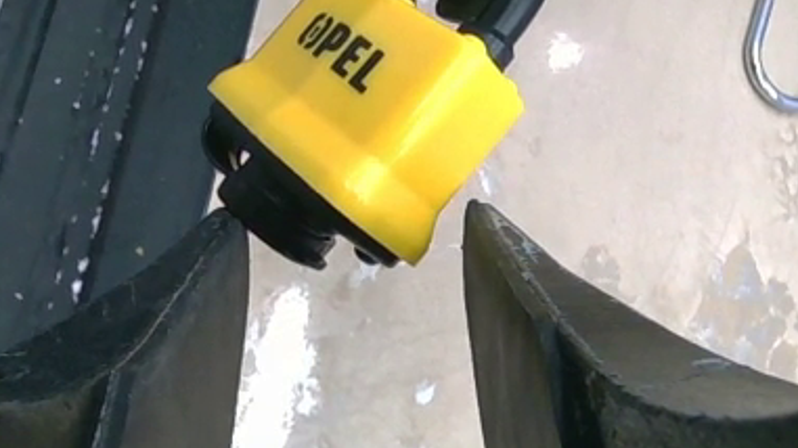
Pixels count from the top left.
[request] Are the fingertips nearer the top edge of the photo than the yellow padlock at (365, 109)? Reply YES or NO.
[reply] NO.
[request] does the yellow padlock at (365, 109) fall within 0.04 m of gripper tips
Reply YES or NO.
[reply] YES.
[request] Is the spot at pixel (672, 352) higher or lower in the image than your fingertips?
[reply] Lower.
